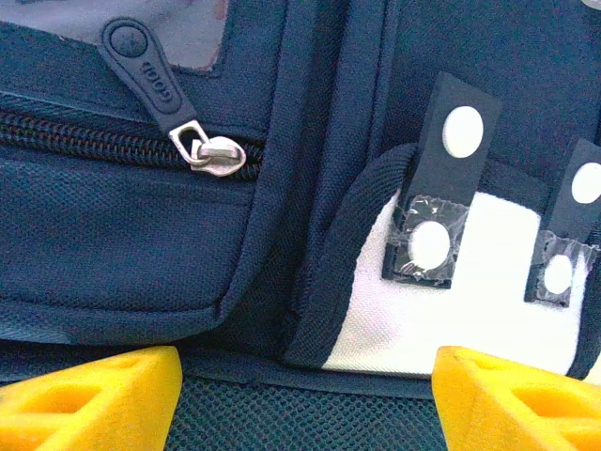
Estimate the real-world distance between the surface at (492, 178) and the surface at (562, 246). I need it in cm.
Approximately 4.1 cm.
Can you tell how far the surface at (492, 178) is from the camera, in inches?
Roughly 4.8 in.
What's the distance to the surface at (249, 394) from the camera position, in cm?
It's 10.0 cm away.
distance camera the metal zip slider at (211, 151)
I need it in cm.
Looks like 9.1 cm.
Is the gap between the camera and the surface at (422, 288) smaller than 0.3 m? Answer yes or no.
yes
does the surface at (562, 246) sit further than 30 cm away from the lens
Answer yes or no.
no
